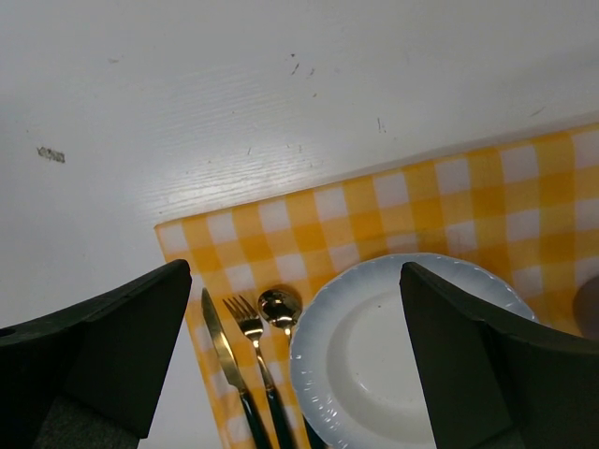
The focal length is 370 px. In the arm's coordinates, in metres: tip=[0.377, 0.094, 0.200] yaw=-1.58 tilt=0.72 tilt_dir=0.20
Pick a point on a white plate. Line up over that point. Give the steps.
White plate: at (354, 373)
Going straight down, the gripper lands at: (338, 212)
Gap right in the image ≈ 0.015 m
Gap up in the image ≈ -0.151 m
Image right, in the arm's axes = (cos(yaw), sin(yaw)) = (cos(-1.58), sin(-1.58)) = (-0.009, -1.000)
Image up, in the arm's axes = (-sin(yaw), cos(yaw)) = (1.000, -0.009)
Move = gap right × image right + gap up × image up = 0.015 × (-0.009, -1.000) + (-0.151) × (1.000, -0.009) = (-0.151, -0.014) m
New position = tip + move = (0.377, 0.094) + (-0.151, -0.014) = (0.226, 0.080) m
Length of the move = √((-0.151)² + (-0.014)²) = 0.152 m
Lined up before moving (within 0.02 m)? 0.152 ≥ 0.02, so no
